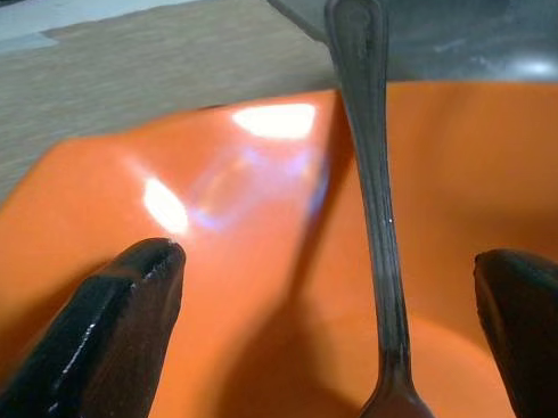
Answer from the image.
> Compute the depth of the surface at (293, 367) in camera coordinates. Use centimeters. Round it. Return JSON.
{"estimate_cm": 14}
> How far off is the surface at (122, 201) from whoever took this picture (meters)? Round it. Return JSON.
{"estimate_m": 0.12}
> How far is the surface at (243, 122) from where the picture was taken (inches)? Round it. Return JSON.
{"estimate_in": 5}
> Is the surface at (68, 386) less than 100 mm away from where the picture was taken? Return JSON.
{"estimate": true}
